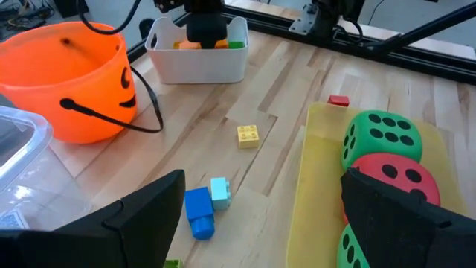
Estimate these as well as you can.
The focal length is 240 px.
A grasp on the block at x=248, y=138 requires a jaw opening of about 32 millimetres.
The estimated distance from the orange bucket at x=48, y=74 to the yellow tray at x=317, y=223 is 491 millimetres.
